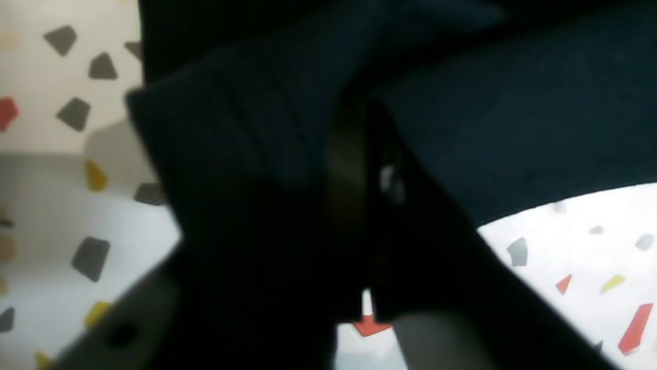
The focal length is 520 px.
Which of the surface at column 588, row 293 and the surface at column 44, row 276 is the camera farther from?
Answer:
The farther one is the surface at column 588, row 293.
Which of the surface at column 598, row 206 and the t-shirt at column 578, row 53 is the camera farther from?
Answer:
The farther one is the surface at column 598, row 206.
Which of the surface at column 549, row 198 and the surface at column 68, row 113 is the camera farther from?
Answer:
The farther one is the surface at column 549, row 198.
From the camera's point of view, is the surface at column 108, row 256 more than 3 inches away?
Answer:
Yes
